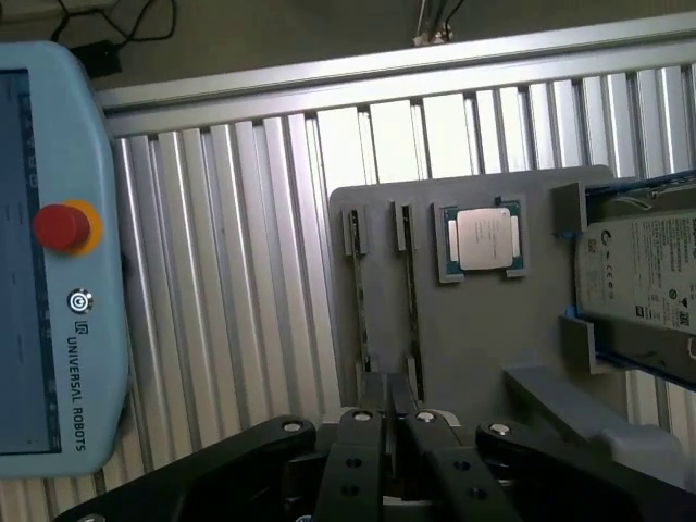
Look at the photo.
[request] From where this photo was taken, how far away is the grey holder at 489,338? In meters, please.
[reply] About 0.315 meters.
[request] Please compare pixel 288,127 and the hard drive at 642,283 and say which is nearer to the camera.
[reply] The hard drive at 642,283.
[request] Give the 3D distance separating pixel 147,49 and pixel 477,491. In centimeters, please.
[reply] About 139.0 centimeters.
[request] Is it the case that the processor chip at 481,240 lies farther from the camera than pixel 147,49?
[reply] No.
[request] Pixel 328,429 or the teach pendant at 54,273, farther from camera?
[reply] The teach pendant at 54,273.
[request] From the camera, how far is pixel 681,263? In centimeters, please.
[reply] About 20.9 centimeters.
